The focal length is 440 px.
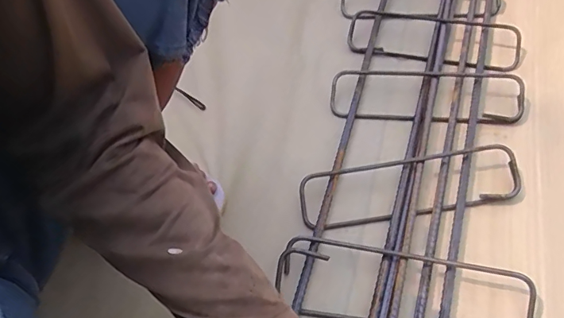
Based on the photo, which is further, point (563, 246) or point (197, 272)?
point (563, 246)

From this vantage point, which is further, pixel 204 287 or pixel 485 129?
pixel 485 129

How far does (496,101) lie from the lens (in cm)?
71.2

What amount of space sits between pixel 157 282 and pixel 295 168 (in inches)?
15.61

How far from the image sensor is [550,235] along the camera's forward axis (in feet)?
1.818

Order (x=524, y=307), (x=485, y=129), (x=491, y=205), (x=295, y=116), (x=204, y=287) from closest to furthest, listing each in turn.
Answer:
(x=204, y=287)
(x=524, y=307)
(x=491, y=205)
(x=485, y=129)
(x=295, y=116)

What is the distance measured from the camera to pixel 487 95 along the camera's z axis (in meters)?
0.727

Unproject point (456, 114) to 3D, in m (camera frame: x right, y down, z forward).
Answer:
(0.280, -0.072, 0.692)

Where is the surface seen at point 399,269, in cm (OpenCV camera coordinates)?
(14.7, 13.7, 53.4)

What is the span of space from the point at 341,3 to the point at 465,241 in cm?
57.0

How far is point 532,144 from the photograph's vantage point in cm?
64.5

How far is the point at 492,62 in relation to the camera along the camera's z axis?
31.97 inches

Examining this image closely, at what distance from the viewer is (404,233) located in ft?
1.849

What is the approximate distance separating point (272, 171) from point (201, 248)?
1.285ft

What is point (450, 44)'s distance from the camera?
32.38 inches

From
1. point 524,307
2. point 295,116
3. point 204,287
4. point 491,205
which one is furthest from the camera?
point 295,116

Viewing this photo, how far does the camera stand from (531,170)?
617 mm

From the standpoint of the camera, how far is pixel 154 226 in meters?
0.331

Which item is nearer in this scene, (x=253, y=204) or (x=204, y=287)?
(x=204, y=287)

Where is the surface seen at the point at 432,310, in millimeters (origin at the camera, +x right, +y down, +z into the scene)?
(181, 183, 510)

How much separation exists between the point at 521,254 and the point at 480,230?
0.060 metres

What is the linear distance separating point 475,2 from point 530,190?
472 mm

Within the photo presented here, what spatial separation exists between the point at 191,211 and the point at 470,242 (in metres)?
0.395
